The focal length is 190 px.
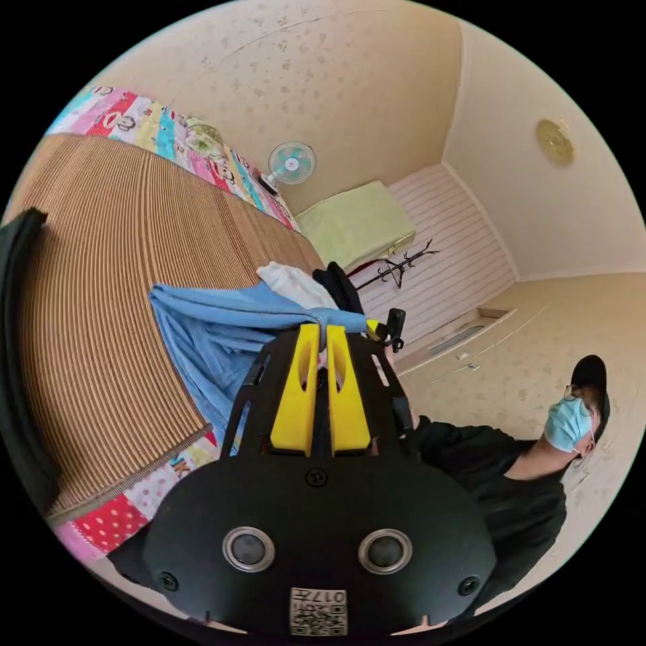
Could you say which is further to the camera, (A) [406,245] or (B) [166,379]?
(A) [406,245]

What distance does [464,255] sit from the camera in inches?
100.72

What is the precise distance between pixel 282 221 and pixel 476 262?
3.159 m

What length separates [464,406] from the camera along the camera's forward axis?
1.139m

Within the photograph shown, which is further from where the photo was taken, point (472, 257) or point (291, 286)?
point (472, 257)

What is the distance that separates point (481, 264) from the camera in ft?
8.162

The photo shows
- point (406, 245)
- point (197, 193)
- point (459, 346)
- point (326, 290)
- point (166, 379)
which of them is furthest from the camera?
point (406, 245)

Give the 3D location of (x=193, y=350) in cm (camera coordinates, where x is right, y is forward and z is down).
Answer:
(-25.2, 31.0, 3.7)

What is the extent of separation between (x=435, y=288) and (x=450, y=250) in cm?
71.4

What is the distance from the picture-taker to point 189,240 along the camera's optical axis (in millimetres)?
416

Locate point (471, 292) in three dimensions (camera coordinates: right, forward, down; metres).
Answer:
(2.464, 2.640, -0.650)

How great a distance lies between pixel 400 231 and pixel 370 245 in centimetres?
51.5

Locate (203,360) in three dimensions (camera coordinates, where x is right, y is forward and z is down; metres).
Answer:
(-0.234, 0.318, 0.056)

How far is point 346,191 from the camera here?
7.878 ft

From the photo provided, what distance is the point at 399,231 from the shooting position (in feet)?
8.021

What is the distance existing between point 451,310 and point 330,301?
9.375 ft

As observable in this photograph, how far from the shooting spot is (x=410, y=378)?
6.895ft

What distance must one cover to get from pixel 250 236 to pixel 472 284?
338.5 centimetres

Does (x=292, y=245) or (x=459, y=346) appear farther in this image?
(x=459, y=346)

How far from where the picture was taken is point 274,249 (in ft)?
3.027

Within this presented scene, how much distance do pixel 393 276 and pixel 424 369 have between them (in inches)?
60.37

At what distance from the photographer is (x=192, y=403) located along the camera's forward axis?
0.909 feet

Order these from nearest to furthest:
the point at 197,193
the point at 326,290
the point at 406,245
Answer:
the point at 197,193, the point at 326,290, the point at 406,245
